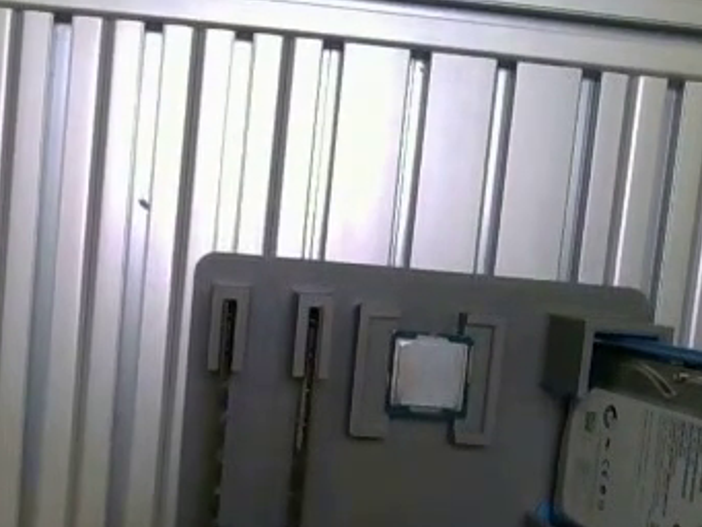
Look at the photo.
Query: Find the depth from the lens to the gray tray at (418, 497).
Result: 36.9 cm
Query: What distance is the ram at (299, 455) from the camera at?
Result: 35.8 cm
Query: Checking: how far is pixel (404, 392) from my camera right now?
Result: 35.7 cm
